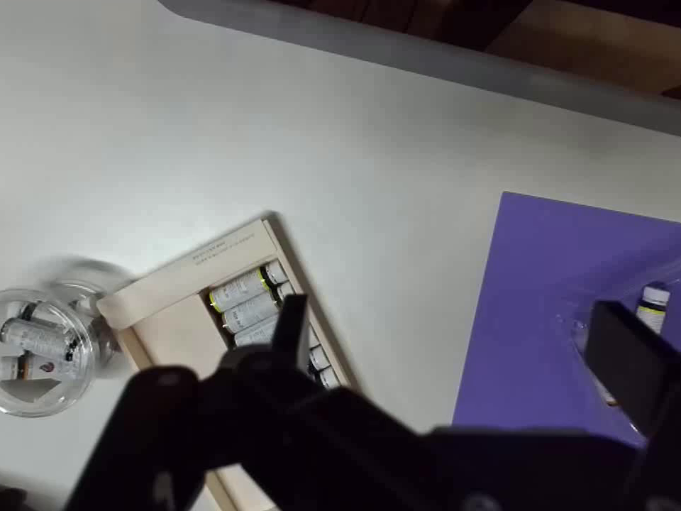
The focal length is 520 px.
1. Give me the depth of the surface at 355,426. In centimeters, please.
around 8.8 centimeters
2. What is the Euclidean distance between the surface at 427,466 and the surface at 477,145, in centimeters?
around 45.5 centimeters
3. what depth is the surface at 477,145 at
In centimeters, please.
around 49.5 centimeters
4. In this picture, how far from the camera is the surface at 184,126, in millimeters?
around 499 millimeters
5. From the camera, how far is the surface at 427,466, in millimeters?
around 76 millimeters
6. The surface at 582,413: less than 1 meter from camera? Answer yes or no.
yes
